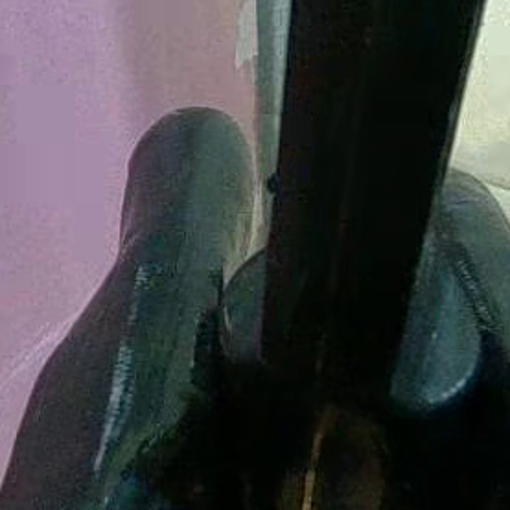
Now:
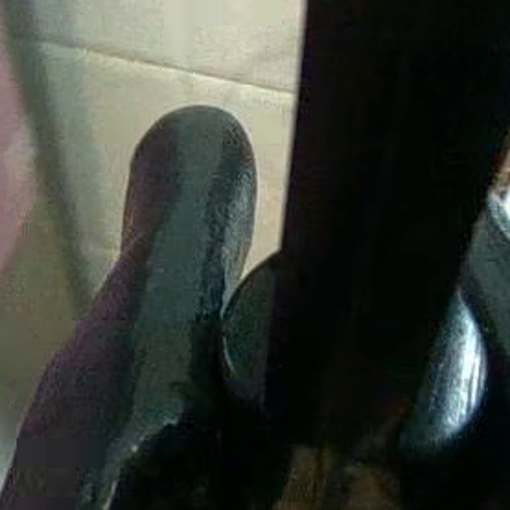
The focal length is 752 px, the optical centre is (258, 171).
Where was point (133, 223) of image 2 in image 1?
on the gripper
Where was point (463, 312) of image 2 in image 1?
on the gripper
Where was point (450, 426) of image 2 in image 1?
on the gripper
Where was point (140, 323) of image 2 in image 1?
on the gripper
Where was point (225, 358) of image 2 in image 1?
on the gripper
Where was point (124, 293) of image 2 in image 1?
on the gripper
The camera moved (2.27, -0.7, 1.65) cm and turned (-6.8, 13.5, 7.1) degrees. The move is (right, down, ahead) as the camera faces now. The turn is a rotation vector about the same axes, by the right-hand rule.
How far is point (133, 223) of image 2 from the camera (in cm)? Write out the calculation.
Same point in image 1: it moves with the camera, so can't triangulate
Depth ≈ 8.1 cm
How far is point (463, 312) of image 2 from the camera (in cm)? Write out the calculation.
Same point in image 1: it moves with the camera, so can't triangulate
Depth ≈ 6.5 cm
